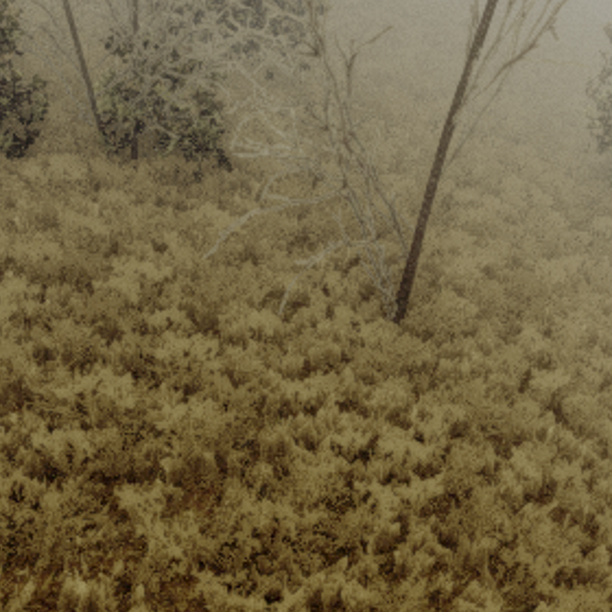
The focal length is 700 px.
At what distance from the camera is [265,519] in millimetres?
5929

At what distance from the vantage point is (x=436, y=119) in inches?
673

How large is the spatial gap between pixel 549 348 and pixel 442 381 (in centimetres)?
168

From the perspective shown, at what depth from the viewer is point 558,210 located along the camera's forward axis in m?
13.6

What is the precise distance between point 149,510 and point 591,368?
20.1ft

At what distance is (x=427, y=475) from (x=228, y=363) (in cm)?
257

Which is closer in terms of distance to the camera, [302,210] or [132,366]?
[132,366]

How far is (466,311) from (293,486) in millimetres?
4090

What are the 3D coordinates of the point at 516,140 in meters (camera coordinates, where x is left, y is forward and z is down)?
(-5.53, 17.75, -4.30)

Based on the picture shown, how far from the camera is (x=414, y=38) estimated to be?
22506 millimetres

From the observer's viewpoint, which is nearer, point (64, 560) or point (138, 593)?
point (138, 593)

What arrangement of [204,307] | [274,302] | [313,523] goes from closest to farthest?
1. [313,523]
2. [204,307]
3. [274,302]

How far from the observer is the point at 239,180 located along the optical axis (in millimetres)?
12159

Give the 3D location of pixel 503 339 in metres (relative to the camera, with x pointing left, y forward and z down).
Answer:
(-2.90, 9.84, 0.50)

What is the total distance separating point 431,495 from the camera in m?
6.63

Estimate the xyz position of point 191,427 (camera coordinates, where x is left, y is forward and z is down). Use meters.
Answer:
(1.01, 6.91, 1.16)

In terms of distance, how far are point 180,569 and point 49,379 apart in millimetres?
2322

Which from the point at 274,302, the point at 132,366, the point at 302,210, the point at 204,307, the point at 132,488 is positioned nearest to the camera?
the point at 132,488

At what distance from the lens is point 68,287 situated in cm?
870

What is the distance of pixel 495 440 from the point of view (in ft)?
26.1

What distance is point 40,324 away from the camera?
843 cm

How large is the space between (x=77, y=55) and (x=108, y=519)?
290 inches

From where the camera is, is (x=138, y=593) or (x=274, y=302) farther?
(x=274, y=302)
